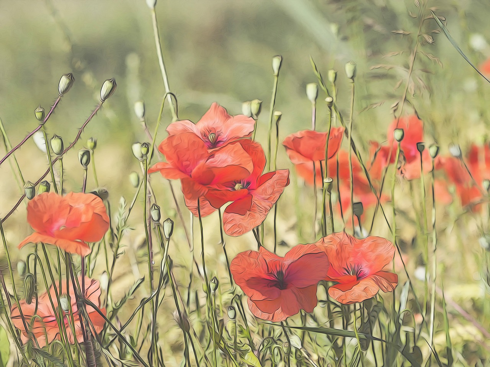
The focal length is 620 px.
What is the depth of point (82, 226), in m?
0.421
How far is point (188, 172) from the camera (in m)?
0.439
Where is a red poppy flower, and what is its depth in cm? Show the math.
Pixel: (201, 165)
Edges: (150, 168), (252, 169)
Size in pixels = √((252 − 150)² + (169 − 168)²) = 102 px
Real size ≈ 7.2 cm
Distance from the camera = focal length × real size ÷ size in pixels = 620 × 7.2 ÷ 102 = 43.8 cm
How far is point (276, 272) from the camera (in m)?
0.444
